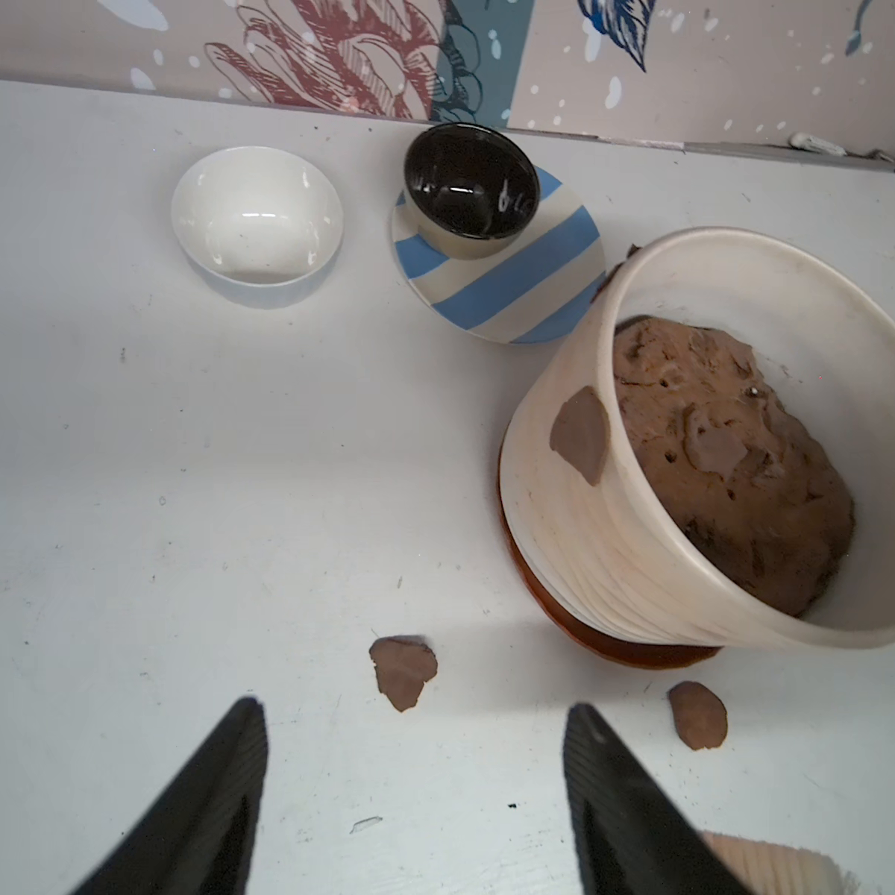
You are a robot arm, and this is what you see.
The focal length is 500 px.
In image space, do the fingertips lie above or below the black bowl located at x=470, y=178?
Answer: The fingertips appear below the black bowl located at x=470, y=178 in the picture.
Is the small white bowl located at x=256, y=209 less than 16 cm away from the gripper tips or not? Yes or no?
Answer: No
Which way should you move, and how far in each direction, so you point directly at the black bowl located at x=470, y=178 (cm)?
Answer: The move is 4.5 cm to the right and 7.9 cm up.
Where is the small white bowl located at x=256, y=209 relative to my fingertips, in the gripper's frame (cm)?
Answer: The fingertips will meet the small white bowl located at x=256, y=209 after a gripper-frame move of 12.8 cm to the left, 5.9 cm up and 36.8 cm forward.
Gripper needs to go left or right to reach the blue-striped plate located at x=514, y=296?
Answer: I'm going with right.
